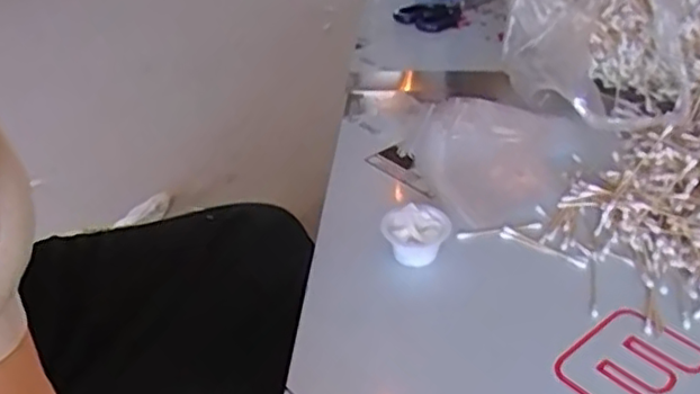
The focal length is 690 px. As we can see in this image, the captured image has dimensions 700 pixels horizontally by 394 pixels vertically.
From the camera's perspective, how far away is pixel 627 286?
1.687 ft

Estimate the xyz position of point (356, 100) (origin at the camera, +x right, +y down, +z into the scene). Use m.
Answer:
(0.007, -0.109, 0.776)

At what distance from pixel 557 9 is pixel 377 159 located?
0.935ft

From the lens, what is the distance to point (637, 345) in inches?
18.46

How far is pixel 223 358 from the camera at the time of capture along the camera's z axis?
0.62 metres

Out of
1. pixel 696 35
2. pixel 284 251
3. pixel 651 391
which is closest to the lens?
pixel 651 391

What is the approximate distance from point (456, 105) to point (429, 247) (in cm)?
23.5

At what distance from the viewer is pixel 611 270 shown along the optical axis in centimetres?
52.9

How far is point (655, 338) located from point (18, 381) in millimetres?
395

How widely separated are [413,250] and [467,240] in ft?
0.21

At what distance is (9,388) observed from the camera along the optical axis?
28.2cm

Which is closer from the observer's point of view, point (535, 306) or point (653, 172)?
point (535, 306)

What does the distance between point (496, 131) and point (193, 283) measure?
32.6 cm

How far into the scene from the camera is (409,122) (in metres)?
0.72

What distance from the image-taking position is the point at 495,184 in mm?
630

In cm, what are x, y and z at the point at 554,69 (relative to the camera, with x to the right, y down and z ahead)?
(20.2, -12.6, 67.9)

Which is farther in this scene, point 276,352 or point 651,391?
point 276,352

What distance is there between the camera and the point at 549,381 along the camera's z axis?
1.478 feet

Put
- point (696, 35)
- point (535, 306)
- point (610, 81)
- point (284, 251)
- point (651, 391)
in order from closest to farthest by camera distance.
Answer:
point (651, 391), point (535, 306), point (284, 251), point (696, 35), point (610, 81)

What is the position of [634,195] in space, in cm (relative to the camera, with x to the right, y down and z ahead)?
(23.5, -0.1, 56.9)

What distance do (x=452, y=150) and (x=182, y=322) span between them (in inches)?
11.76

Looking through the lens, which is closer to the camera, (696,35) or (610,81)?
(696,35)

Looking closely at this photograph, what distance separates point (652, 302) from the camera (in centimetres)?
49.8
